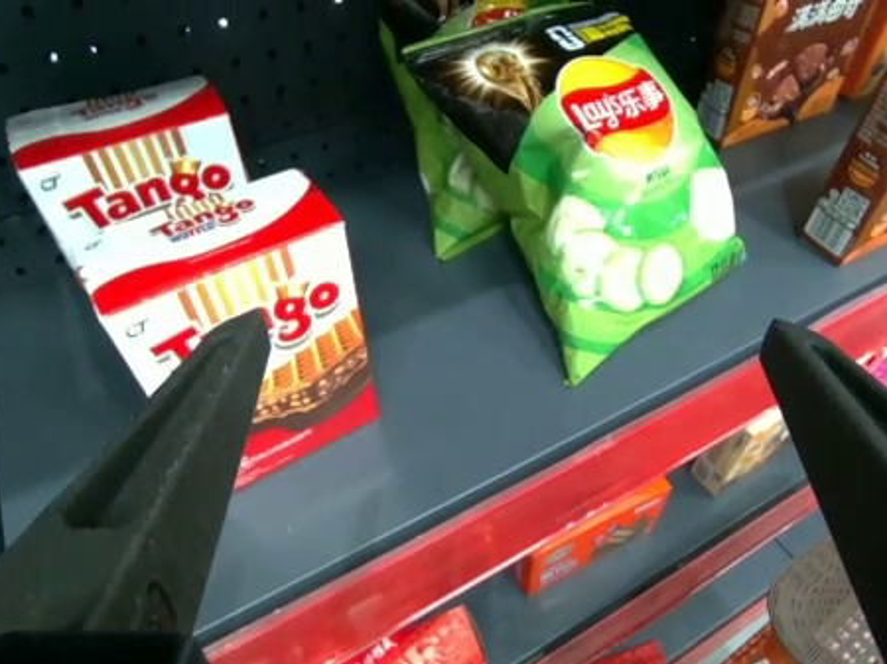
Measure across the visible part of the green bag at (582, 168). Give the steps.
True span ≈ 12.3 cm
Endpoints: (505, 208), (693, 111)
Span in pixels = √((693 − 505)² + (208 − 111)²) = 212 px
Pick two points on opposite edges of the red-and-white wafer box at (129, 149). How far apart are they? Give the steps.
True span ≈ 10.0 cm
Endpoints: (34, 198), (221, 102)
Span in pixels = √((221 − 34)² + (198 − 102)²) = 210 px
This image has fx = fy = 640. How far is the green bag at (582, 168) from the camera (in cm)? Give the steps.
Depth = focal length × true span ÷ span in pixels = 640 × 12.3 ÷ 212 = 37.1 cm
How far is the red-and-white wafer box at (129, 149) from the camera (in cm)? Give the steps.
Depth = focal length × true span ÷ span in pixels = 640 × 10.0 ÷ 210 = 30.5 cm
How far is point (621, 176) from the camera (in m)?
0.350
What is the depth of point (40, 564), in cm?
6.9
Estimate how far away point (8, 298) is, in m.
0.426
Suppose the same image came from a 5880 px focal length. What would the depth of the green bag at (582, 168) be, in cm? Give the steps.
Depth = focal length × true span ÷ span in pixels = 5880 × 12.3 ÷ 212 = 341.2 cm
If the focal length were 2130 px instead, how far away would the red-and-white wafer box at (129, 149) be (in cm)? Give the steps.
Depth = focal length × true span ÷ span in pixels = 2130 × 10.0 ÷ 210 = 101.4 cm
